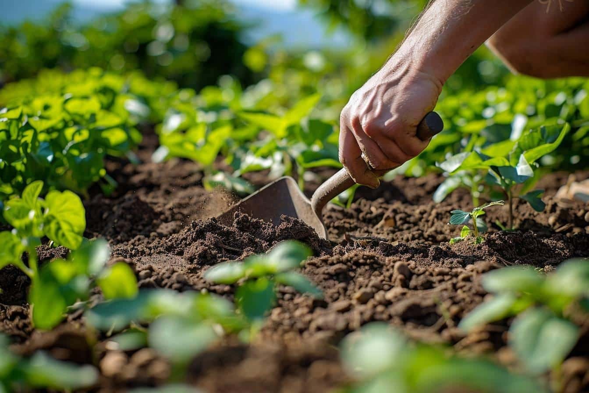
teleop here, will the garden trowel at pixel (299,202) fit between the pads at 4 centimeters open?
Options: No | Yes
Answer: No
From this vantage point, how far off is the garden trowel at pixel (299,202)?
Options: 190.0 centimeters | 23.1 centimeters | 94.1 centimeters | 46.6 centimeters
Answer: 94.1 centimeters
